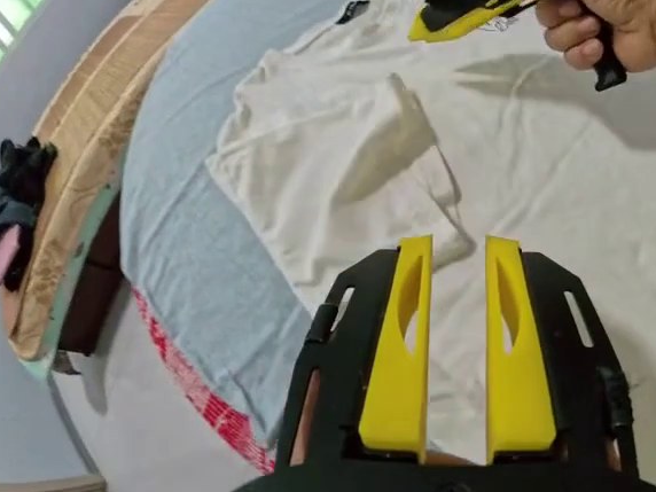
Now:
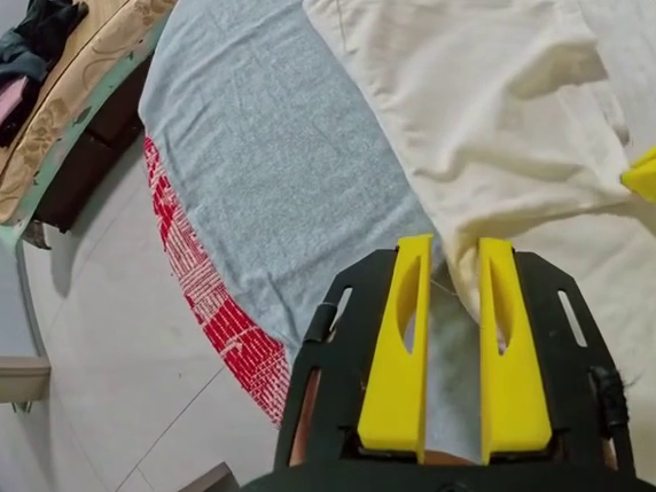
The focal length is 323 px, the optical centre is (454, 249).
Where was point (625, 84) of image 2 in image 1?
[456, 141]
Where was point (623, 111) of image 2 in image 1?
[450, 174]
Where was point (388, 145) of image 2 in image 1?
[278, 267]
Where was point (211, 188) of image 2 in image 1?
[184, 320]
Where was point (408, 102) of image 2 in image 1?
[283, 232]
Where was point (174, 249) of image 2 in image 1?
[173, 366]
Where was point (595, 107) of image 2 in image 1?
[420, 182]
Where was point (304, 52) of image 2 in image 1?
[216, 204]
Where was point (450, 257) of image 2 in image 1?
hidden
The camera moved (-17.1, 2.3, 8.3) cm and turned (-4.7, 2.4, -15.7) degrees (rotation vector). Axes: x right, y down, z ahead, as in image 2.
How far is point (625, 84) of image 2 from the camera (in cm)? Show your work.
Same point in image 1: (456, 141)
Lens distortion: too large to triangulate
Estimated depth ≈ 31.4 cm
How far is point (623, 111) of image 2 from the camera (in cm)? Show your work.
Same point in image 1: (450, 174)
Lens distortion: too large to triangulate
Estimated depth ≈ 30.4 cm
